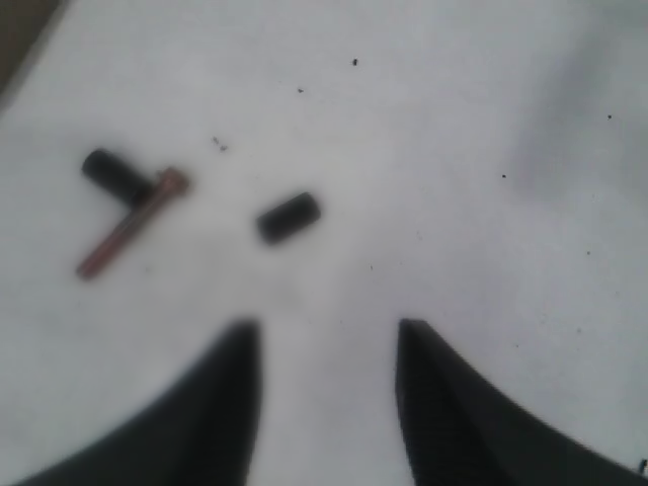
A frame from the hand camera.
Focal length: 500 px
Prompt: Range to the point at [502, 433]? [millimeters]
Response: Its depth is about 72 mm.

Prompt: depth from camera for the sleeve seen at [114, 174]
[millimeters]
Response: I'd estimate 266 mm.

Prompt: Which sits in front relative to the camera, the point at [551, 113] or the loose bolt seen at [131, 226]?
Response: The loose bolt seen at [131, 226] is nearer.

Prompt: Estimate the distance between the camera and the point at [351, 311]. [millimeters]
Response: Close to 276 mm.

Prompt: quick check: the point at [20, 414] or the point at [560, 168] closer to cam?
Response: Looks like the point at [20, 414].

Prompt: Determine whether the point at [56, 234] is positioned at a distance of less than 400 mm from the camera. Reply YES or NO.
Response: YES

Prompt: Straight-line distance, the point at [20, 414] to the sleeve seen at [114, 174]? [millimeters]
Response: It's about 125 mm.

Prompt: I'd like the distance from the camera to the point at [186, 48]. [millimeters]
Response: 304 mm or so.

